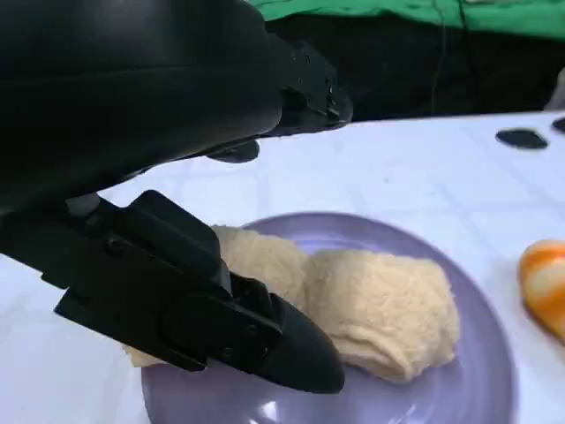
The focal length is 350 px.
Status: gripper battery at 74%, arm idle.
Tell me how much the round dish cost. I can't tell what the dish cost from the photo.
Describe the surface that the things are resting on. They are on a white tabletop with faint lines across it.
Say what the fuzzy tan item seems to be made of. Soft, fluffy fabric
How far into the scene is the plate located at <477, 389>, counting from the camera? 0.173 m
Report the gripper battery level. 74%
